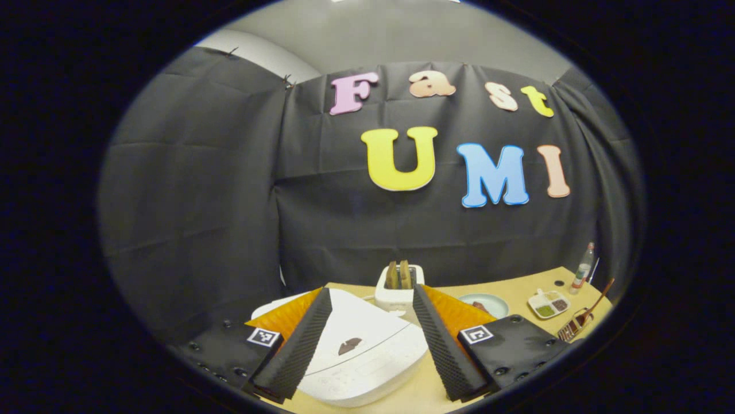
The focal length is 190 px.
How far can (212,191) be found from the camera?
0.574 meters

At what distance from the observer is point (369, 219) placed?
2.634 feet

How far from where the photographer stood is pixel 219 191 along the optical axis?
0.611 m

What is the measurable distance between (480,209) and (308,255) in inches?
33.57

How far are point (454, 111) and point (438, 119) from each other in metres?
0.103

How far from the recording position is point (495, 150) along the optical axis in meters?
0.620

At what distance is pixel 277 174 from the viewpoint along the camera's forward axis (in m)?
0.945

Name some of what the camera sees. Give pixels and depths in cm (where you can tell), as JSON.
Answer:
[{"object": "white toaster", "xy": [399, 295], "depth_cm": 39.9}, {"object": "dark release button", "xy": [349, 345]}]

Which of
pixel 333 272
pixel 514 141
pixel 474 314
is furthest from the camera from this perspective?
pixel 333 272

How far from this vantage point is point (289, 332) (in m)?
0.073

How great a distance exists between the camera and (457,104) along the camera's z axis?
0.659m

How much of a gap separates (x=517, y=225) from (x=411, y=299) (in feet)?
1.940

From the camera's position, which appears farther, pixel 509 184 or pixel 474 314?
pixel 509 184

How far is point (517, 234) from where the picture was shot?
1.929 ft

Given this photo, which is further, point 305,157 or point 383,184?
point 305,157

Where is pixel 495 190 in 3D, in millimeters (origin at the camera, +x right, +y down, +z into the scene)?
(525, -88, 628)

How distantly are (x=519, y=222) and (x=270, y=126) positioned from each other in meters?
1.403

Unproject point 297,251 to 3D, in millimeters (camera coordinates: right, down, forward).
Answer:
(-384, 258, 909)
